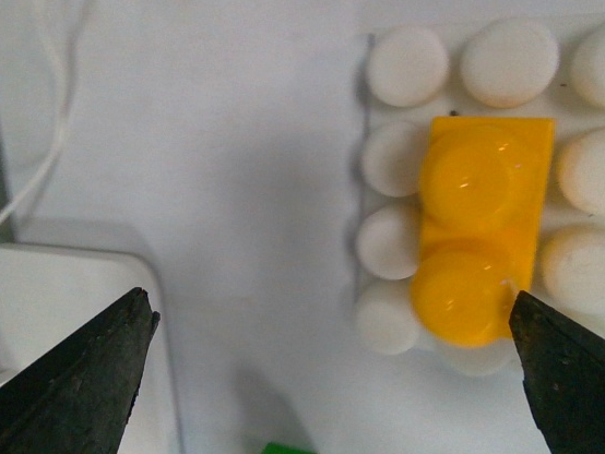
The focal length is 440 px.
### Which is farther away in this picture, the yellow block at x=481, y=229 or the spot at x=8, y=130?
It's the spot at x=8, y=130.

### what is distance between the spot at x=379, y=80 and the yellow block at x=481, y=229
Close to 70mm.

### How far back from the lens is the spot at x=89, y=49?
The camera is 239mm from the spot at x=89, y=49.

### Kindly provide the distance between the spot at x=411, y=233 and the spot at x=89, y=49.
Looks like 205mm.

